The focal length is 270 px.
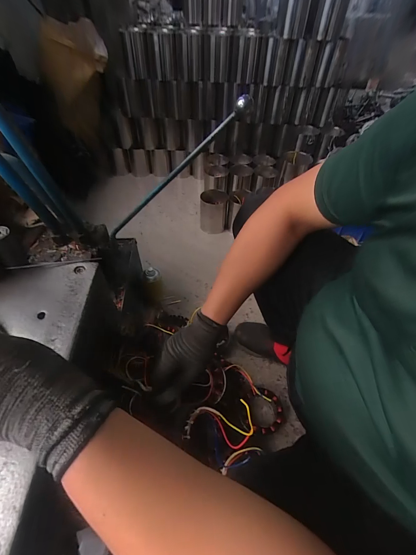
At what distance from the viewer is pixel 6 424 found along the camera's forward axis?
177 millimetres

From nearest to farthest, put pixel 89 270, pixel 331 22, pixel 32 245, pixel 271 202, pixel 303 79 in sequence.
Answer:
pixel 271 202, pixel 89 270, pixel 32 245, pixel 331 22, pixel 303 79

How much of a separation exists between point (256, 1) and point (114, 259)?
188.3 cm

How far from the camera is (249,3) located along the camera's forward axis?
1.55 metres

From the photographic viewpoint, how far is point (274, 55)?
1.20m

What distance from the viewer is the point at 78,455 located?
17.5cm

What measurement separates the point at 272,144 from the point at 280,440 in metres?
1.43

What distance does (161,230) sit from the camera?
130.4 cm

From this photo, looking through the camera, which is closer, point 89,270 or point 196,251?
point 89,270

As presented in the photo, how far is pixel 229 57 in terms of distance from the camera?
1193 mm

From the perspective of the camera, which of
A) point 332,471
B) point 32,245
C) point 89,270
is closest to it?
point 332,471

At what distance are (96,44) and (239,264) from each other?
1733mm

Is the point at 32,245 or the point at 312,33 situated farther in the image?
the point at 312,33

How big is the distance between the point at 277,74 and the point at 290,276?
3.795ft

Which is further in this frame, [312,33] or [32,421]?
[312,33]

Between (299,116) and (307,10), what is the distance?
38.3 centimetres

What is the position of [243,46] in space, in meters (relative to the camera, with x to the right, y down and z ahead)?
(0.153, -0.988, 1.170)

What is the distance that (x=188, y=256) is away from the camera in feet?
3.80

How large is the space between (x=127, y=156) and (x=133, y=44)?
0.51 meters

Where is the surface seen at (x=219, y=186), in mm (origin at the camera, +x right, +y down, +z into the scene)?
(54, -438, 1323)

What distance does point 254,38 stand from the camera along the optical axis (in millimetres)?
1183

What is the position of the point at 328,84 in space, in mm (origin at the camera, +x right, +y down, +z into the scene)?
(540, -867, 1230)

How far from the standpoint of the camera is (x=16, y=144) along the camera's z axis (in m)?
0.48
